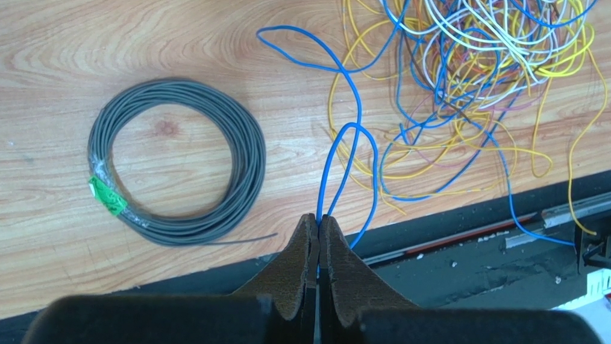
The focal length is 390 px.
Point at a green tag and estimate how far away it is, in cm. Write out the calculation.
Position in the image: (113, 201)
Edge pixels: (90, 179), (122, 211)
Apparent span = sqrt((122 - 90)^2 + (211 - 179)^2) = 45 px
Real span: about 3.0 cm
Distance = focal length * real span / apparent span = 390 * 3.0 / 45 = 26.0 cm
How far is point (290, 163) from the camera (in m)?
0.32
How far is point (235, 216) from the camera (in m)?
0.30
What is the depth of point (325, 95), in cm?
31.4
